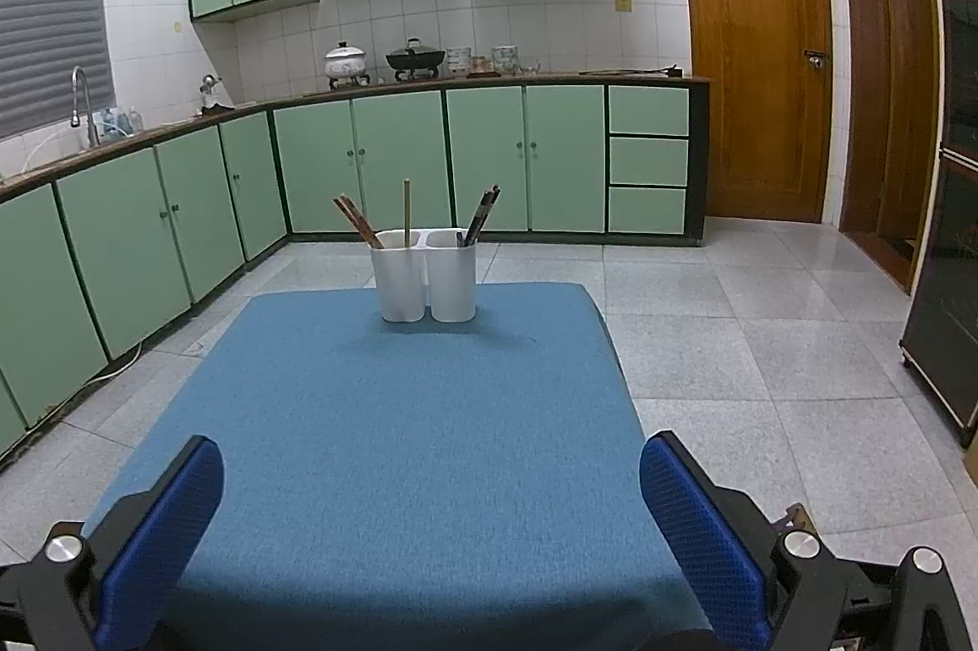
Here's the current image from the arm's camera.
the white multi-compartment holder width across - 14.6 centimetres
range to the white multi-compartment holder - 74.4 centimetres
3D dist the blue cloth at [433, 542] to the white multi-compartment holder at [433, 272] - 41.1 centimetres
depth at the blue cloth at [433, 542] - 41.4 centimetres
